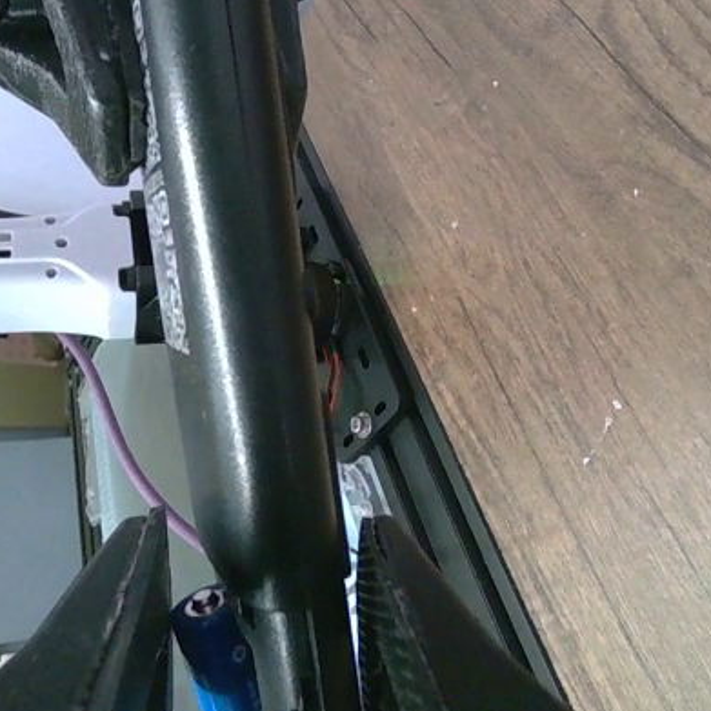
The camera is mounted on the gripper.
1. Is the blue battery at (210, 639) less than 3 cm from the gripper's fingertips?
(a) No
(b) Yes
(b) Yes
